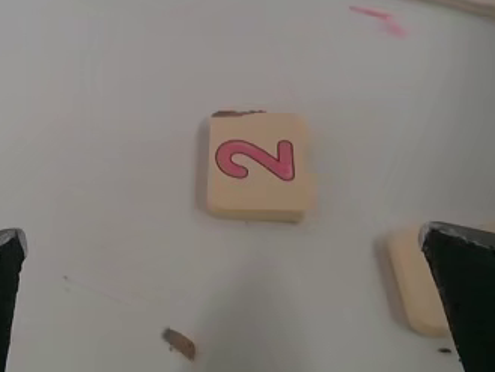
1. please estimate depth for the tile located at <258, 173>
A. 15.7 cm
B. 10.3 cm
A.
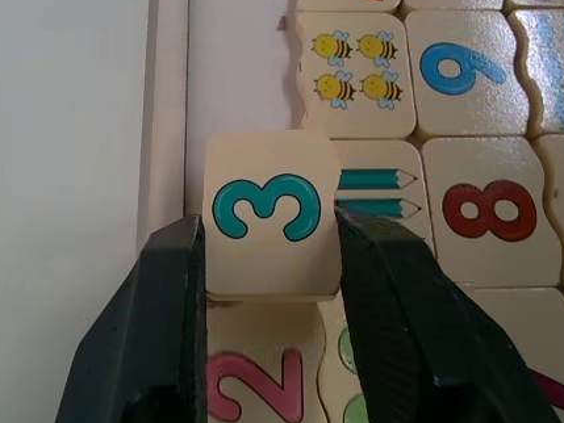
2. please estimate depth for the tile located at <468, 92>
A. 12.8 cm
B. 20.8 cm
A.
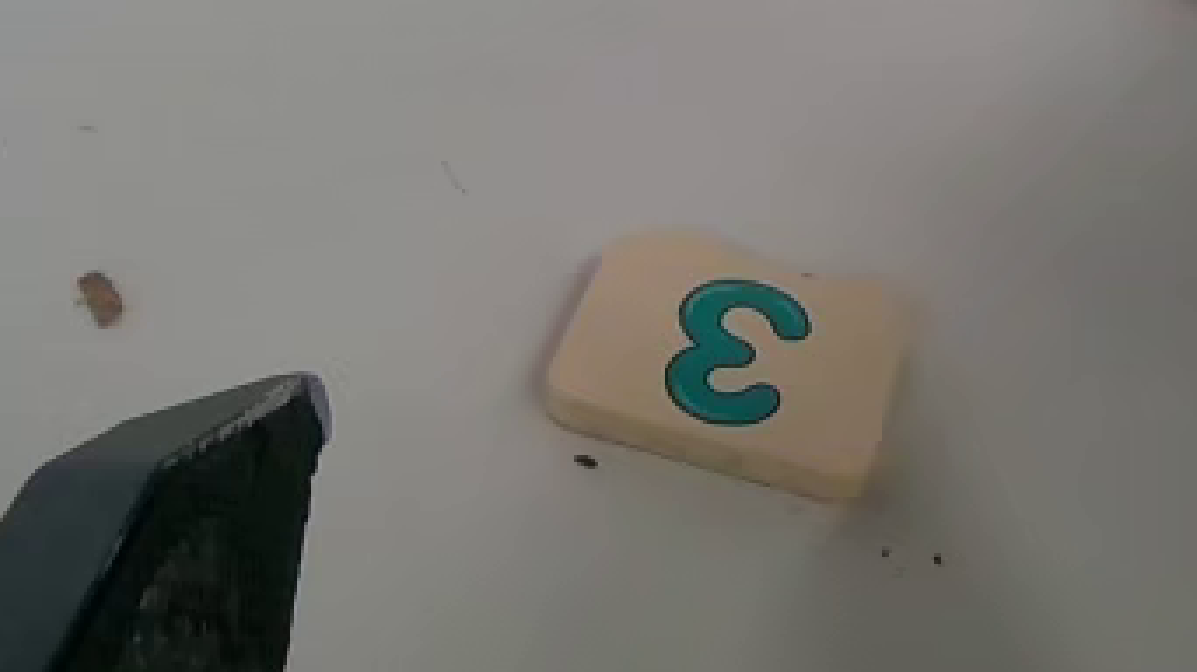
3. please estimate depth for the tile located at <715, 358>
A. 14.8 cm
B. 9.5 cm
A.
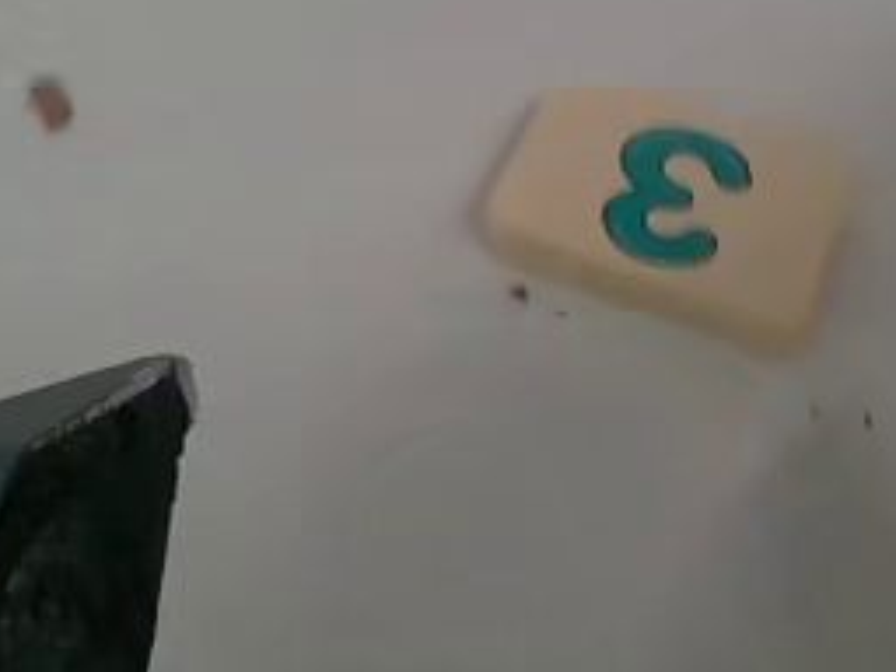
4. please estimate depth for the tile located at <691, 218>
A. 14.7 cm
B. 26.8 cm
A.
